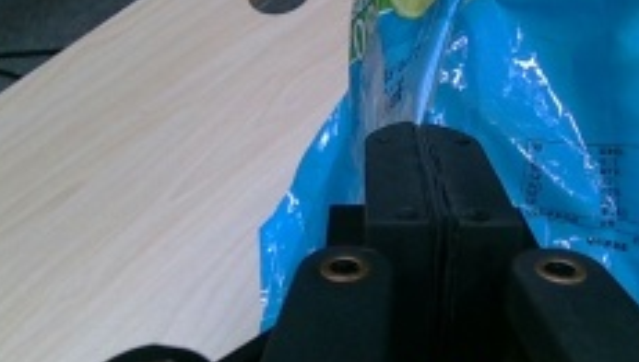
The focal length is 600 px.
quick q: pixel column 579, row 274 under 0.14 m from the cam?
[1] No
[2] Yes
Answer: 2
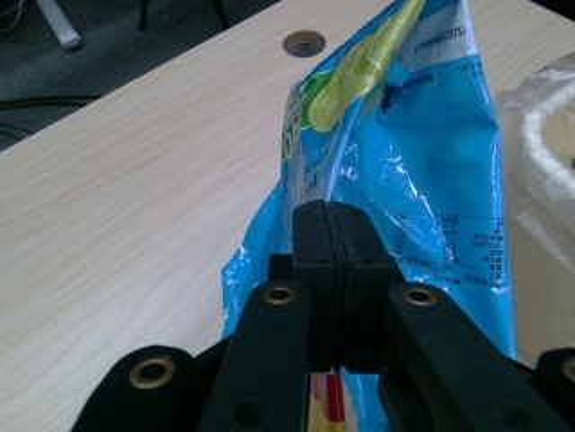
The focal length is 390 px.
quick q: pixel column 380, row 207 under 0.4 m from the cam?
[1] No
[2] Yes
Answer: 2
